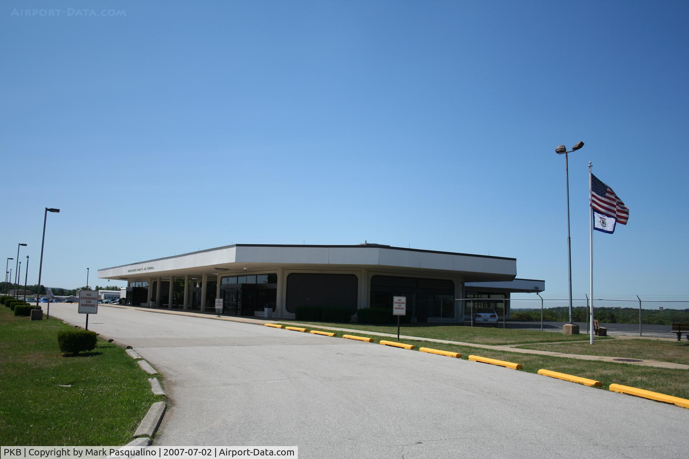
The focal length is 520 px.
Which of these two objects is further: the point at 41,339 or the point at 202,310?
the point at 202,310

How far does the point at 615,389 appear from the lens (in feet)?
34.8

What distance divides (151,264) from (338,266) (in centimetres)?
2772

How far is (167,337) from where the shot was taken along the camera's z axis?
21.4 m

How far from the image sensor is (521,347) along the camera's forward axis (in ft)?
64.6

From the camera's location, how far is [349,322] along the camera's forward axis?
38375mm

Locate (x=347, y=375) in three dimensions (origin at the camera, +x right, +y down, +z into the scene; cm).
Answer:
(6, 332, 1174)

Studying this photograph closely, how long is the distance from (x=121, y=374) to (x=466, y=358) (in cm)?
990

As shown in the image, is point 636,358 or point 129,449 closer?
point 129,449

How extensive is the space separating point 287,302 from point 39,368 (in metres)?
29.8

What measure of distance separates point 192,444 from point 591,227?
20034 millimetres

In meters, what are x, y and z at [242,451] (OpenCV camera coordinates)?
(-1.20, 2.61, 6.05)

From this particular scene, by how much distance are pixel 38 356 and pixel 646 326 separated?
4210 centimetres

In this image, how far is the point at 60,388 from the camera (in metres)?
9.41

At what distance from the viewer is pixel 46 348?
1611cm

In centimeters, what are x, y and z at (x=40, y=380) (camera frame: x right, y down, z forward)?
(-595, 296, 1011)

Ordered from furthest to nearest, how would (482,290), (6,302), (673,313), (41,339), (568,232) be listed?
(482,290) → (6,302) → (673,313) → (568,232) → (41,339)

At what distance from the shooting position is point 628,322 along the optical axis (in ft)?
169

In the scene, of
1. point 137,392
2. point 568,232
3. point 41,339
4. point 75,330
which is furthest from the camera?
point 568,232

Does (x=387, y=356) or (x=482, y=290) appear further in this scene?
(x=482, y=290)

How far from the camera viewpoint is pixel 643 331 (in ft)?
107

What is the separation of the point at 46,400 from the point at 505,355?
513 inches

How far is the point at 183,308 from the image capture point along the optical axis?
201ft
